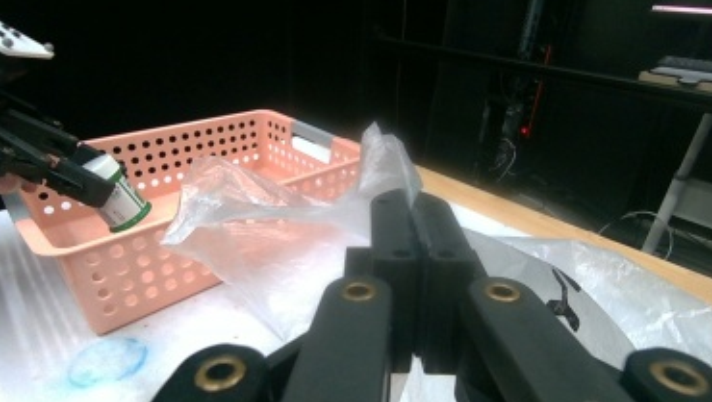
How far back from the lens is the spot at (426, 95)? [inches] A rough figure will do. 58 in
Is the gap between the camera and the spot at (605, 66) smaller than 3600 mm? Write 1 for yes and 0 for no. 1
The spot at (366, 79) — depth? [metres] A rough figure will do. 1.53 m
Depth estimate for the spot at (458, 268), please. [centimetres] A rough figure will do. 8 cm
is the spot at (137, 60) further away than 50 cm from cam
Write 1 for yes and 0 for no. 1
